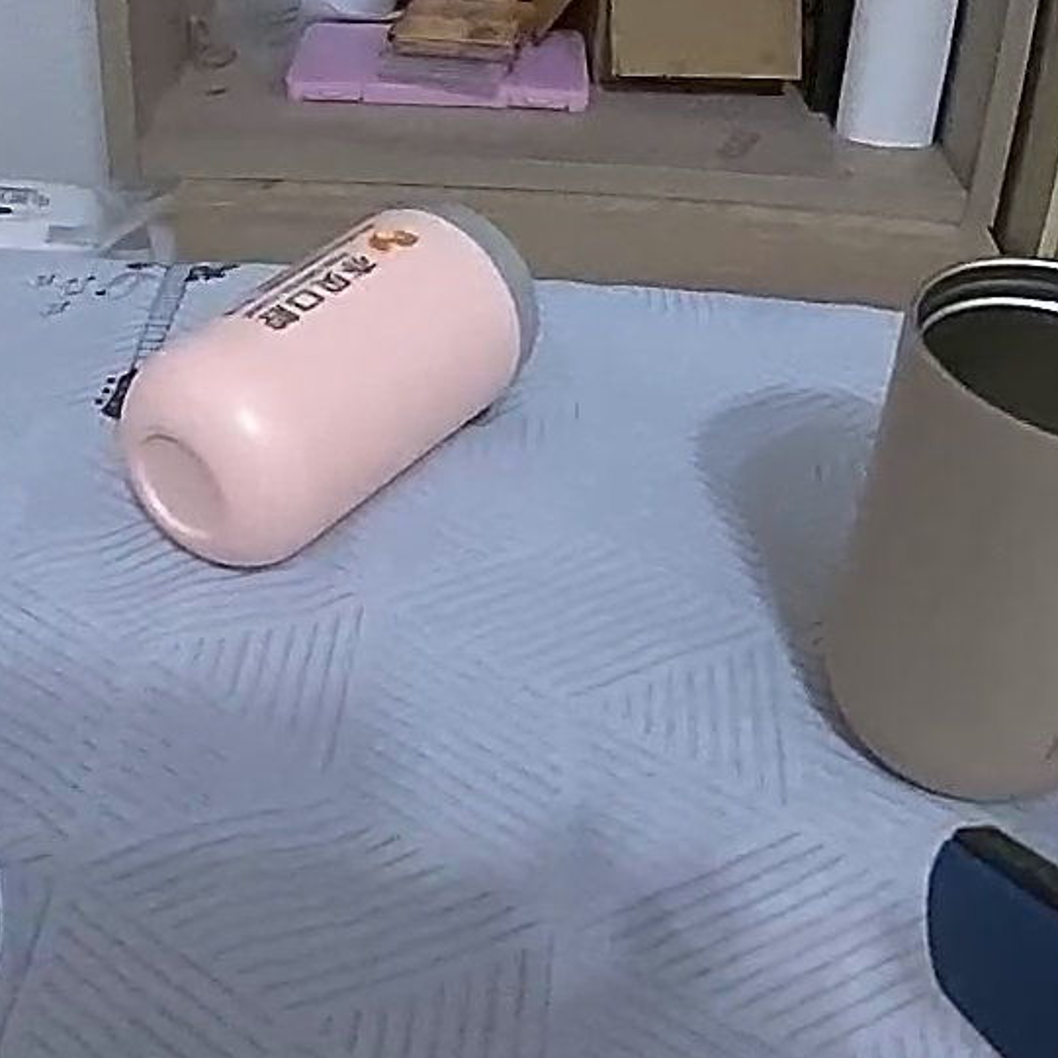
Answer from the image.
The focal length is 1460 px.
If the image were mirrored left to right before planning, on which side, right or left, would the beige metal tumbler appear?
Left
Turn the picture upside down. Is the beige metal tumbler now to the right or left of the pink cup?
Left
